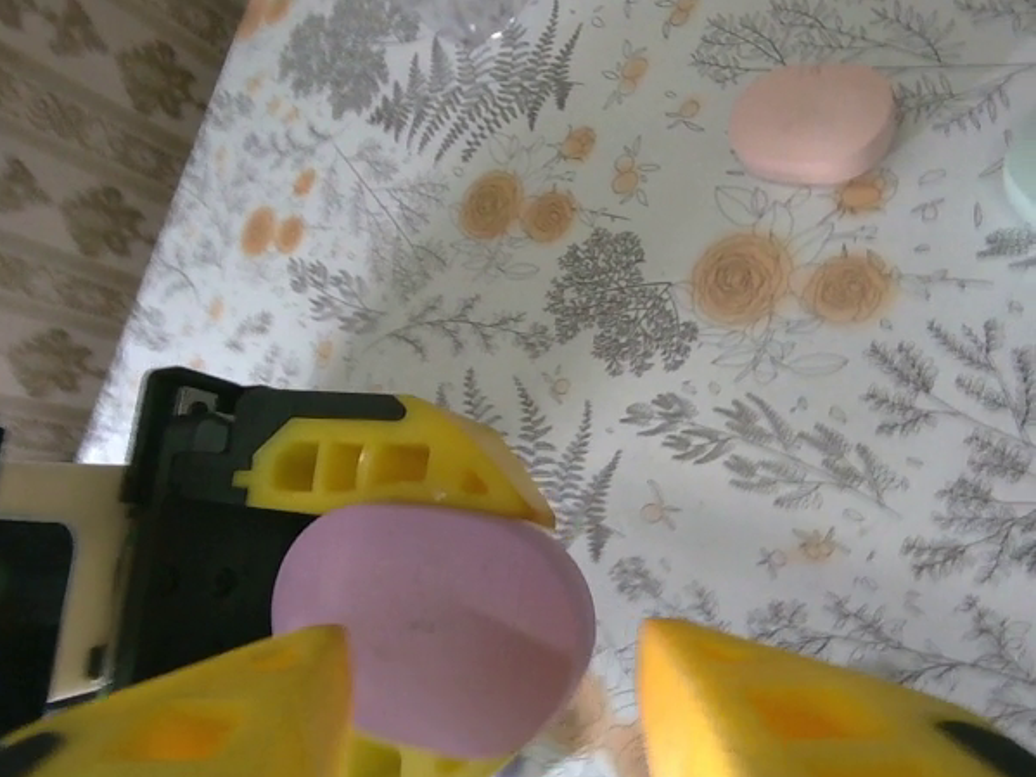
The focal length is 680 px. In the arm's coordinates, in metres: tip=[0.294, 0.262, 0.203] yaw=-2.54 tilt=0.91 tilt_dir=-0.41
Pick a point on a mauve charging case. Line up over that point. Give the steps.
Mauve charging case: at (431, 632)
Where the gripper would land: (563, 646)
Error right in the image ≈ -0.020 m
Error up in the image ≈ 0.002 m
Image right, in the arm's axes = (cos(yaw), sin(yaw)) = (cos(-2.54), sin(-2.54)) = (-0.824, -0.566)
Image up, in the arm's axes = (-sin(yaw), cos(yaw)) = (0.566, -0.824)
Move = error right * image right + error up * image up = -0.020 * (-0.824, -0.566) + 0.002 * (0.566, -0.824) = (0.018, 0.010) m
Goal = tip + move = (0.294, 0.262) + (0.018, 0.010) = (0.312, 0.272) m
Distance to move = sqrt(0.018^2 + 0.010^2) = 0.021 m
Lined up before moving (within 0.02 m)? 0.021 >= 0.02, so no
